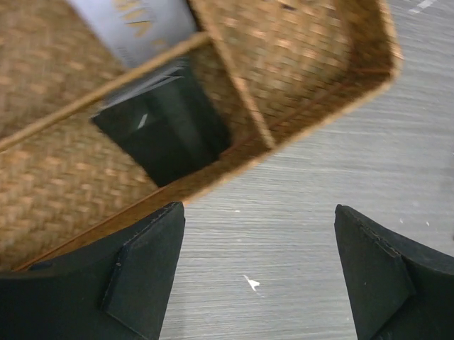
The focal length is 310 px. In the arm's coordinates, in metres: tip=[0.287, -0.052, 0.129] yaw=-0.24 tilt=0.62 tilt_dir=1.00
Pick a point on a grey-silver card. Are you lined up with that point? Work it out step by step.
Grey-silver card: at (133, 25)
Spot straight below the gripper: (239, 174)
Offset right in the picture ≈ -0.059 m
Offset up in the picture ≈ 0.091 m
Picture right, in the arm's axes = (cos(yaw), sin(yaw)) = (cos(-0.24), sin(-0.24)) = (0.971, -0.238)
Picture up, in the arm's axes = (-sin(yaw), cos(yaw)) = (0.238, 0.971)
Move = offset right × picture right + offset up × picture up = -0.059 × (0.971, -0.238) + 0.091 × (0.238, 0.971) = (-0.036, 0.102) m
New position = tip + move = (0.287, -0.052) + (-0.036, 0.102) = (0.251, 0.050) m
Length of the move = √((-0.036)² + 0.102²) = 0.108 m
Lined up (within 0.02 m)? 0.108 ≥ 0.02, so no
